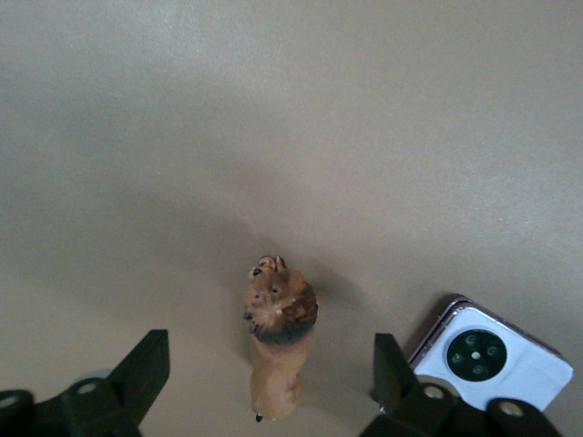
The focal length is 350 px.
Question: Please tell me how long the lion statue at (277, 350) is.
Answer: around 8.4 centimetres

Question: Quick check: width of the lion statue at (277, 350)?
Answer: around 2.7 centimetres

